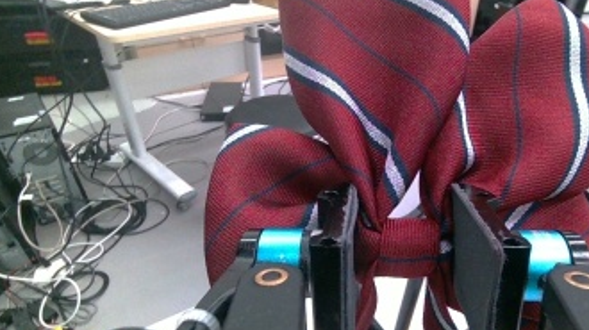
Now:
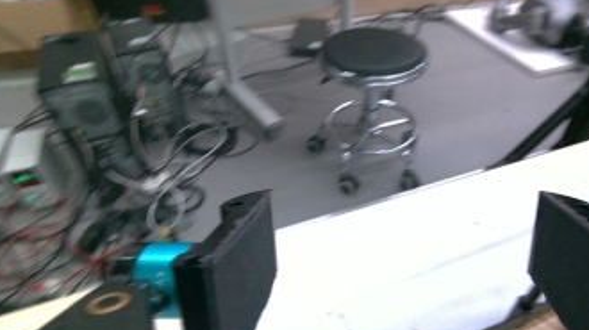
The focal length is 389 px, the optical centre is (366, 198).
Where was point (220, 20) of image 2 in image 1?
[120, 93]
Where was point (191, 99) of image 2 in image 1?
[92, 174]
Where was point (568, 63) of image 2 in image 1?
hidden
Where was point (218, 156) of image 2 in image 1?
[124, 234]
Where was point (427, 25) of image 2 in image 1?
hidden
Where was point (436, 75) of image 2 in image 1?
hidden
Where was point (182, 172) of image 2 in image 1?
[82, 256]
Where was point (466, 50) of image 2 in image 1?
hidden
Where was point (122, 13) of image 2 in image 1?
[6, 88]
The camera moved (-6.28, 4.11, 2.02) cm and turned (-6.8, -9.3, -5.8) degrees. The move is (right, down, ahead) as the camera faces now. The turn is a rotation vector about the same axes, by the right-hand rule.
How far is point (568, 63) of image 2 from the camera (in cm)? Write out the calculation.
In image 1: hidden, so can't triangulate
Depth by eye ~ 208.2 cm
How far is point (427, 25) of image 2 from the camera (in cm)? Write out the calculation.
In image 1: hidden, so can't triangulate
Depth by eye ~ 244.6 cm
